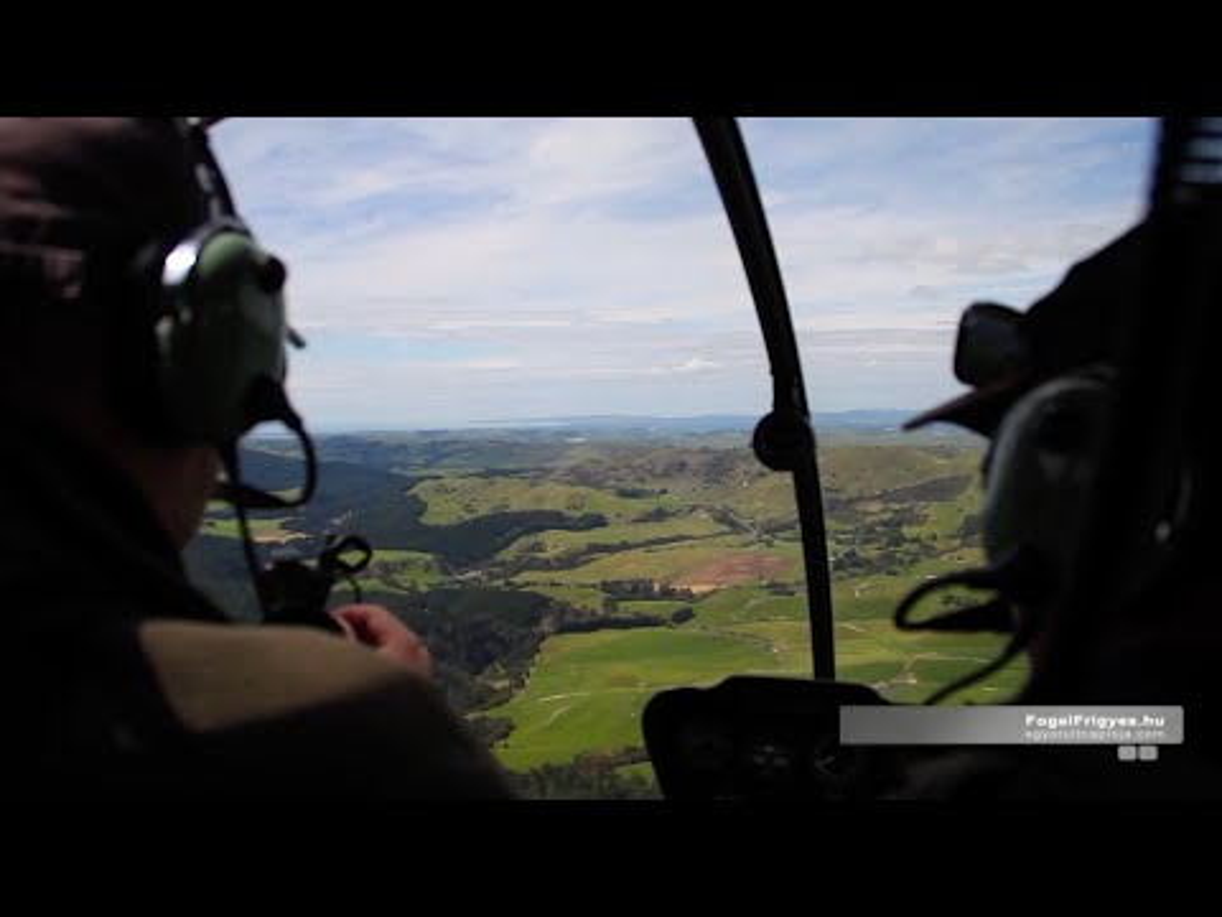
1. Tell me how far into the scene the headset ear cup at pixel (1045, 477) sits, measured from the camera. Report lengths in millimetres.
around 642 millimetres
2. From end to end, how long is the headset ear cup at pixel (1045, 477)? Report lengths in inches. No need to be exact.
around 4 inches
